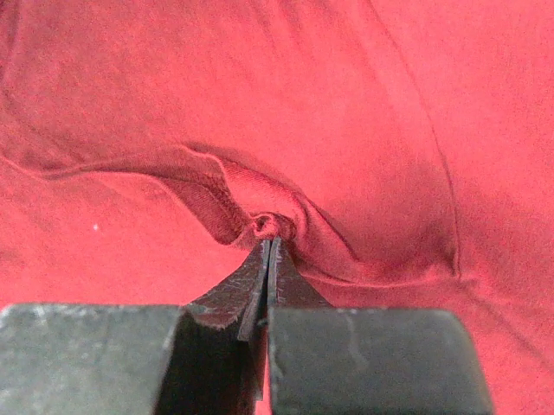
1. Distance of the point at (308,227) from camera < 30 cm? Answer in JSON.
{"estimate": true}
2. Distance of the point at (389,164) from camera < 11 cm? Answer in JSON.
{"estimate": false}
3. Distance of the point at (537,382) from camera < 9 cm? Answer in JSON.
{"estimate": false}
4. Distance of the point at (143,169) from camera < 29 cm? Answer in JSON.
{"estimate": true}
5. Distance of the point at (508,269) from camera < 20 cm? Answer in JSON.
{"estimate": true}
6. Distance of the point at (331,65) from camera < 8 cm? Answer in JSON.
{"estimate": false}
